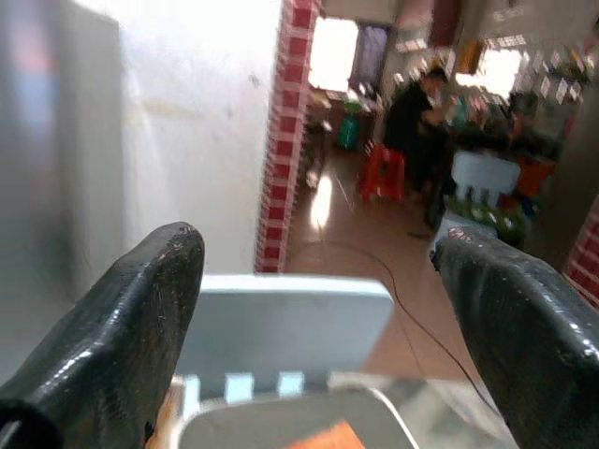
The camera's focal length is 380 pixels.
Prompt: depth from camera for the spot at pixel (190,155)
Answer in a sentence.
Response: From the lens, the spot at pixel (190,155) is about 876 millimetres away.

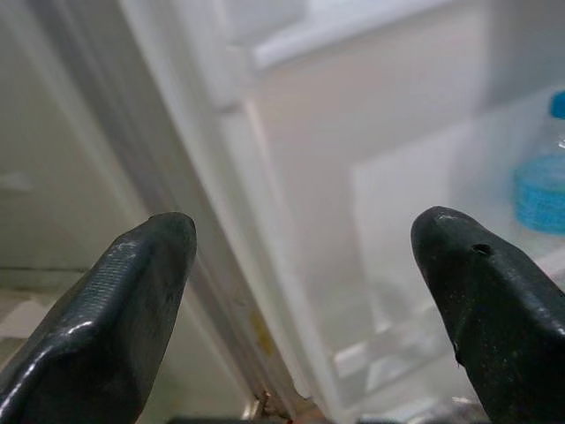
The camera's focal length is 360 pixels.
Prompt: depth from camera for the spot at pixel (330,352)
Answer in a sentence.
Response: From the lens, the spot at pixel (330,352) is about 271 millimetres away.

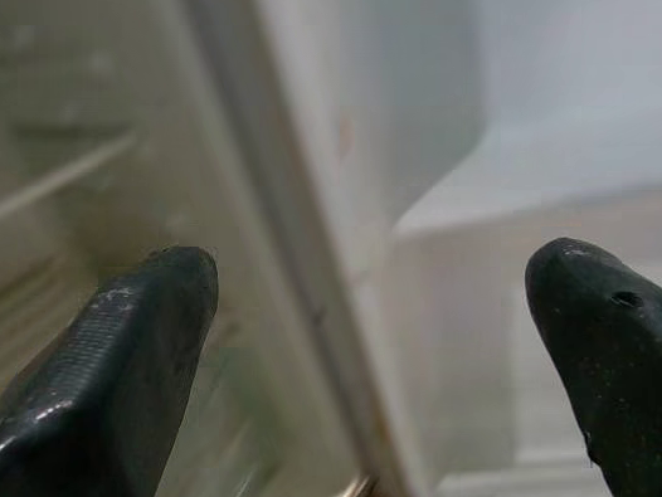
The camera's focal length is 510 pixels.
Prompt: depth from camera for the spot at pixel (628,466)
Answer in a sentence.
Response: From the lens, the spot at pixel (628,466) is about 71 millimetres away.

